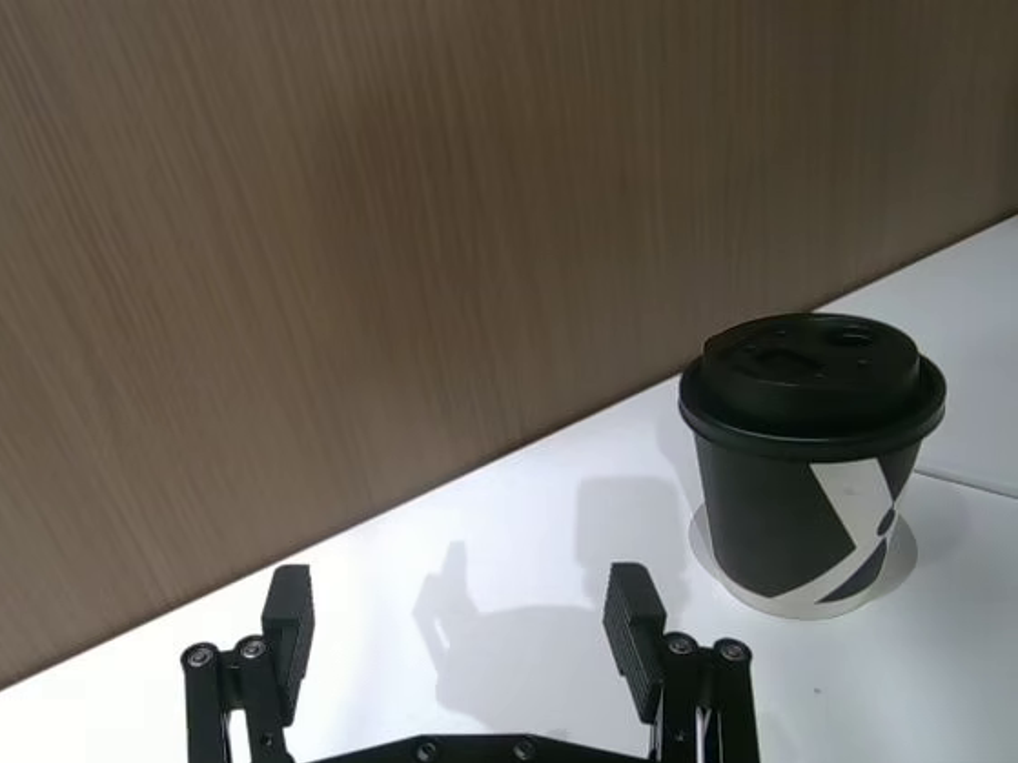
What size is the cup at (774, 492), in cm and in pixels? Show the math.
Actual span ≈ 11.9 cm
Edge pixels: (735, 594), (843, 315)
Span in the image = sqrt((843 - 735)^2 + (594 - 315)^2) = 299 px
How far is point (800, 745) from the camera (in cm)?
23.4
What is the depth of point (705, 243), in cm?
45.3
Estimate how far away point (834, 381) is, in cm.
22.9
